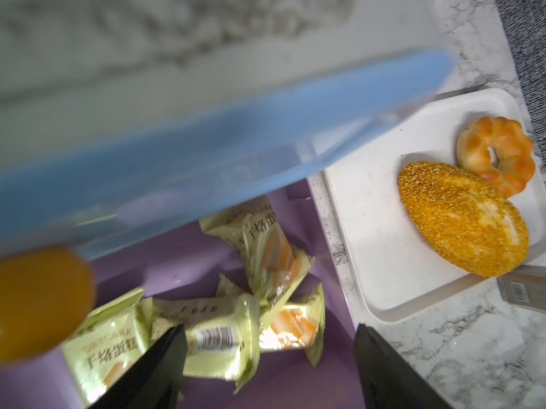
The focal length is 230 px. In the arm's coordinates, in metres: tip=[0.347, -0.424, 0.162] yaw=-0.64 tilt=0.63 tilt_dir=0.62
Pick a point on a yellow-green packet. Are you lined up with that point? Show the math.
Yellow-green packet: pixel (110, 339)
Spot straight below the gripper: (255, 315)
Gap right in the picture ≈ -0.080 m
Gap up in the picture ≈ -0.015 m
Picture right, in the arm's axes = (cos(yaw), sin(yaw)) = (cos(-0.64), sin(-0.64)) = (0.802, -0.597)
Picture up, in the arm's axes = (-sin(yaw), cos(yaw)) = (0.597, 0.802)
Move = gap right × picture right + gap up × picture up = -0.080 × (0.802, -0.597) + (-0.015) × (0.597, 0.802) = (-0.073, 0.036) m
Target = tip + move = (0.347, -0.424) + (-0.073, 0.036) = (0.274, -0.388) m
Distance to move = √((-0.073)² + 0.036²) = 0.081 m
Lined up (within 0.02 m)? 0.081 ≥ 0.02, so no
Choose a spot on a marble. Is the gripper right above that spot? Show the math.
Marble: pixel (495, 354)
Spot straight below the gripper: (255, 315)
Gap right in the picture ≈ 0.321 m
Gap up in the picture ≈ -0.098 m
Picture right, in the arm's axes = (cos(yaw), sin(yaw)) = (cos(-0.64), sin(-0.64)) = (0.802, -0.597)
Picture up, in the arm's axes = (-sin(yaw), cos(yaw)) = (0.597, 0.802)
Move = gap right × picture right + gap up × picture up = 0.321 × (0.802, -0.597) + (-0.098) × (0.597, 0.802) = (0.199, -0.270) m
Target = tip + move = (0.347, -0.424) + (0.199, -0.270) = (0.546, -0.694) m
Distance to move = √(0.199² + (-0.270)²) = 0.335 m
Lined up (within 0.02 m)? 0.335 ≥ 0.02, so no
